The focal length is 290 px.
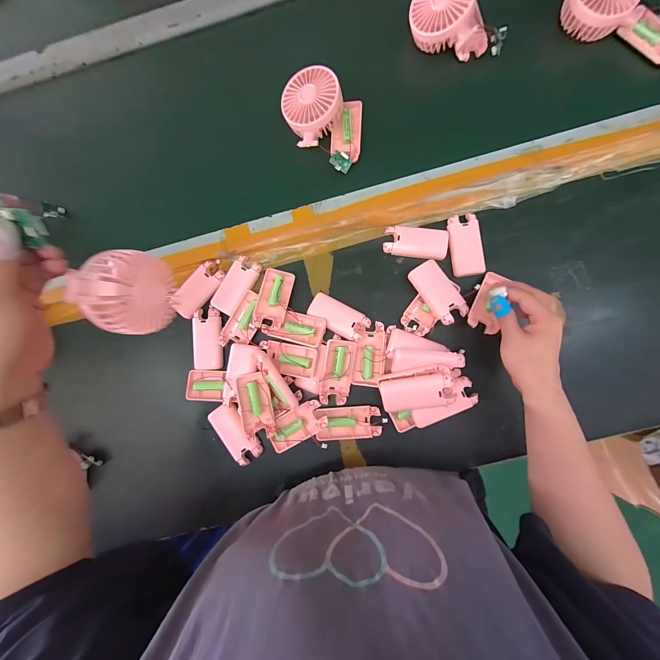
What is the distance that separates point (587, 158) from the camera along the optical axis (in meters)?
0.42

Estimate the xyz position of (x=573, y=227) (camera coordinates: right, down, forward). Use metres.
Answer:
(0.361, -0.152, 0.424)

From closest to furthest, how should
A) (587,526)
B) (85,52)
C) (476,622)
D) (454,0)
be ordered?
(476,622)
(587,526)
(454,0)
(85,52)

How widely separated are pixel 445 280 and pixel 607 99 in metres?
0.41

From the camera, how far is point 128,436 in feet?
1.57

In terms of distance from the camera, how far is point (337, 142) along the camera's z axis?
44.3 cm

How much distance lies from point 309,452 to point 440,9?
0.67m

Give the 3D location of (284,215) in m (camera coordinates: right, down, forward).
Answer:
(-0.070, -0.176, 0.440)

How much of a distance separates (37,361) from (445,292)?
1.473ft

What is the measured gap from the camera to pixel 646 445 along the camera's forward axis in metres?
0.93

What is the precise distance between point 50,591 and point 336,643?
0.25 meters

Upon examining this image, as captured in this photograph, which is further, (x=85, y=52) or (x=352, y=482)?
(x=85, y=52)

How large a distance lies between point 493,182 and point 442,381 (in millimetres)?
309

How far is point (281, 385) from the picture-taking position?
0.40m

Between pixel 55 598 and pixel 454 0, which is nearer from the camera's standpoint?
pixel 55 598

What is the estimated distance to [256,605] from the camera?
0.21m

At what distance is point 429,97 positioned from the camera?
526 millimetres

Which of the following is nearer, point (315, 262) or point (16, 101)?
point (315, 262)

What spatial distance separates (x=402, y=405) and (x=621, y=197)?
1.445ft

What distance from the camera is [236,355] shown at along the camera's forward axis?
43.3 cm

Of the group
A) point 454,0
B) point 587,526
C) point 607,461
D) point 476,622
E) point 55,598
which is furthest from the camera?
point 607,461

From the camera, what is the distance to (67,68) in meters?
0.48

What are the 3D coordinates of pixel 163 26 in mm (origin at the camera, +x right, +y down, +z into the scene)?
(-274, -498, 470)
